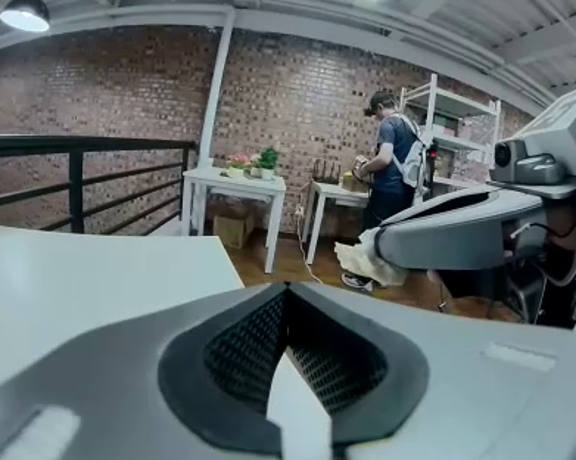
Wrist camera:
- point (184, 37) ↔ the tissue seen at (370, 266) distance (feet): 10
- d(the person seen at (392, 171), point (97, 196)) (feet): 11
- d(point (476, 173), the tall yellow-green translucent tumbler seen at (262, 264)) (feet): Not in view.
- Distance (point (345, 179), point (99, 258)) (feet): 7
